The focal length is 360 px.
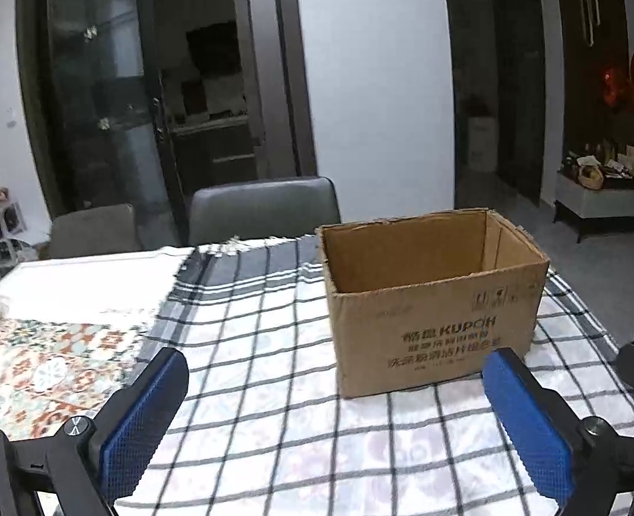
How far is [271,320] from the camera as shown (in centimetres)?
54.2

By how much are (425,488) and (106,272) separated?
0.800m

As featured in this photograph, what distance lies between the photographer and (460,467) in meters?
0.284

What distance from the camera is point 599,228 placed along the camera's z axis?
1997mm

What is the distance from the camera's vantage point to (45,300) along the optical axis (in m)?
0.671

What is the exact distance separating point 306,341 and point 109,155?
1678 mm

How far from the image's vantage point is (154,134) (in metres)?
1.539

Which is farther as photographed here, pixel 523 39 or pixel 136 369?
pixel 523 39

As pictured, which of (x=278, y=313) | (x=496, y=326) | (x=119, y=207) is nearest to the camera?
(x=496, y=326)

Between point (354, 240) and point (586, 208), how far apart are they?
7.180 ft

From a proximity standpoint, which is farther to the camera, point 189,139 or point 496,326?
point 189,139

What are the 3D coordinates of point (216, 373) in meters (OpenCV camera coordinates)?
(-0.135, 0.153, 0.448)

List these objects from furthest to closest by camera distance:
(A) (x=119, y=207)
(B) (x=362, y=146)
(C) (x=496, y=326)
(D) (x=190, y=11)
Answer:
(D) (x=190, y=11) > (B) (x=362, y=146) > (A) (x=119, y=207) > (C) (x=496, y=326)

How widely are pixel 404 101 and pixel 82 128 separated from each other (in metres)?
1.629

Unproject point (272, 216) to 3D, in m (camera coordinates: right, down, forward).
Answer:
(-0.105, -0.096, 0.831)

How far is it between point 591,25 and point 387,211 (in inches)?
79.12

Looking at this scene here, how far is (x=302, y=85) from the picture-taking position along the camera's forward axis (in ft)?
4.328

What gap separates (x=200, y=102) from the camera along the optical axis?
137.81 inches

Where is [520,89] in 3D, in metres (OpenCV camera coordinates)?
(1.762, -1.470, 2.503)

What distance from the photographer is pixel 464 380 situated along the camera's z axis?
381 mm

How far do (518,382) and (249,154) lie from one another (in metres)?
3.490

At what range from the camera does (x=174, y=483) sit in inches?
11.84

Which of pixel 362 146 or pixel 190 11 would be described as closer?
pixel 362 146
